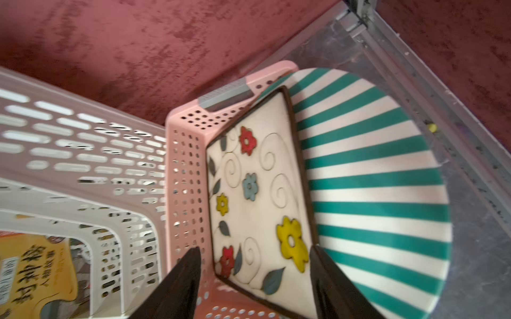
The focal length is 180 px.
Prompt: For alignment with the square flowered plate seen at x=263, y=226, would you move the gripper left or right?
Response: right

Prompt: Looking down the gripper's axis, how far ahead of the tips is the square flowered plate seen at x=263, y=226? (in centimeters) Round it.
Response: 10

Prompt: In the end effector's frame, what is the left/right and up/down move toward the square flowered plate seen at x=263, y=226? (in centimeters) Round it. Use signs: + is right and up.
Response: [1, -8]

